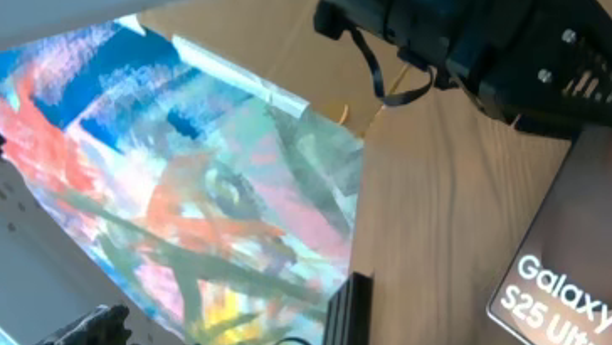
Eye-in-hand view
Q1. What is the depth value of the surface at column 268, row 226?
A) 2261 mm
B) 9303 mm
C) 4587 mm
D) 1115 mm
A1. D

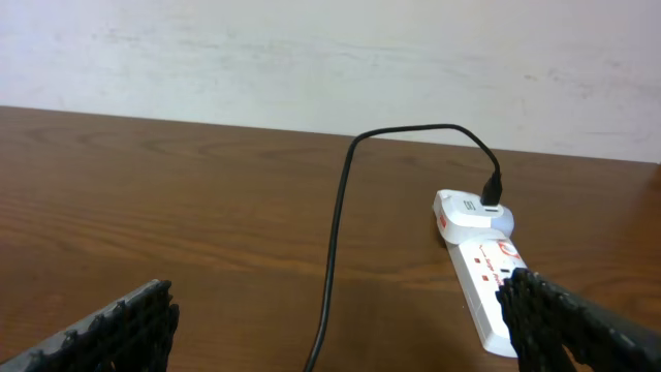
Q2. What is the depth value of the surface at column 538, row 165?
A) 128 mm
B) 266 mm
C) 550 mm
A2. C

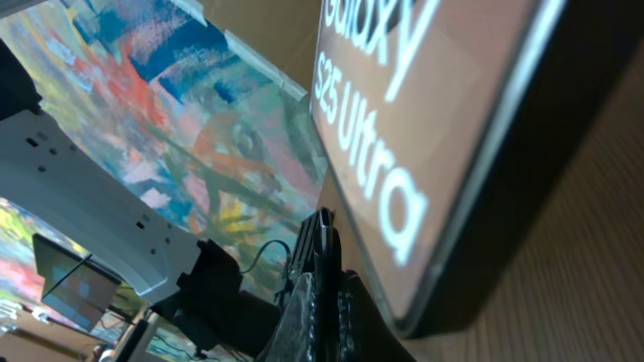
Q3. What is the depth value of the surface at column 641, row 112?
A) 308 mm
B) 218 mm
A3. B

